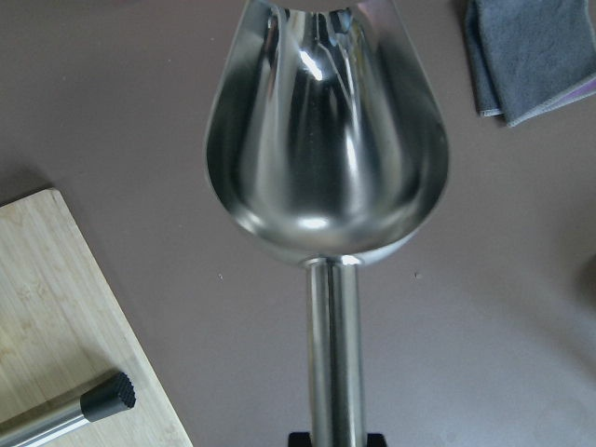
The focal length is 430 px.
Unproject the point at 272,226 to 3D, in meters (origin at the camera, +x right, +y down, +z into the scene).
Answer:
(-0.007, 0.001, 0.120)

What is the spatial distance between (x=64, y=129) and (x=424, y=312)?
1.232 ft

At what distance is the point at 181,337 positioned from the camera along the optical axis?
0.400 meters

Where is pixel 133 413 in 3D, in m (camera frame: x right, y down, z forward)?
(-0.148, 0.171, 0.385)

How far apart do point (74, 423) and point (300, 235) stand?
339mm

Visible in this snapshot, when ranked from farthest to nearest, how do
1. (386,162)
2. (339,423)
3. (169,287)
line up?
(169,287) > (386,162) > (339,423)

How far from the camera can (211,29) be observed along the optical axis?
0.370 meters

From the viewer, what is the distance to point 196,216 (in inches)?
15.28

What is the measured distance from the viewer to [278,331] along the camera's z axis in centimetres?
41.7

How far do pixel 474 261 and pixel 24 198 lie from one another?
1.373 feet

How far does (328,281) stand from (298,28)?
0.069 metres

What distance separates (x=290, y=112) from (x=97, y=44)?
311 mm

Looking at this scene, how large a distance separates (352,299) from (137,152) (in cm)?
31.4

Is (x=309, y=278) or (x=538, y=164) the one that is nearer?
(x=309, y=278)

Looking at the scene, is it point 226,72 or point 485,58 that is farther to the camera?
point 485,58

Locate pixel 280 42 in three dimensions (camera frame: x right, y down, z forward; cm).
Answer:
(-0.5, -5.0, 11.9)

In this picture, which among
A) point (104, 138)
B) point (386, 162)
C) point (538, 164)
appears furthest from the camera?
point (538, 164)

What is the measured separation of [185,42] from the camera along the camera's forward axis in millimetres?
368

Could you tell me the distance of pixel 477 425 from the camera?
1.551 ft

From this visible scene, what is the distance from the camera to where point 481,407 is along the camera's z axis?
471mm

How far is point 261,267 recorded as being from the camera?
1.330 feet

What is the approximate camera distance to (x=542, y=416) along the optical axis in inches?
19.18

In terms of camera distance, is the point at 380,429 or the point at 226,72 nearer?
the point at 226,72
